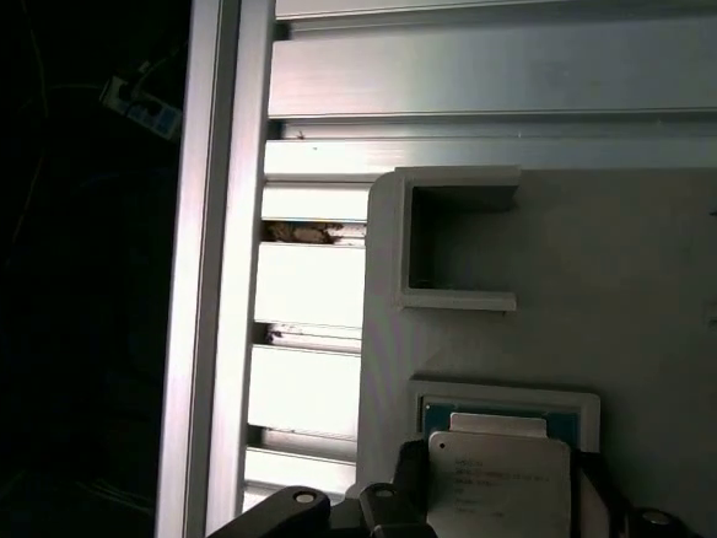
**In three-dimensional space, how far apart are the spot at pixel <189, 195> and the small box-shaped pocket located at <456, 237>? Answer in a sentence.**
That's roughly 0.103 m.

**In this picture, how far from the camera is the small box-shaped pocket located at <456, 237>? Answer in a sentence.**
The depth is 0.164 m.

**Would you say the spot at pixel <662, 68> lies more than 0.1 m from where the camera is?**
yes

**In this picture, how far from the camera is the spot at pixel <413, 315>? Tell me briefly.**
0.165 m from the camera.

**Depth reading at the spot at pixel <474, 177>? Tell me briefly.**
About 0.130 m from the camera.

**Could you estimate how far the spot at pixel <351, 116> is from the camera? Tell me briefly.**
0.181 m.

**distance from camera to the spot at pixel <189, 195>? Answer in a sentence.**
The depth is 0.189 m.

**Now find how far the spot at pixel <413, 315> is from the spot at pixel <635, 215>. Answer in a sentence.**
I'd say 0.076 m.

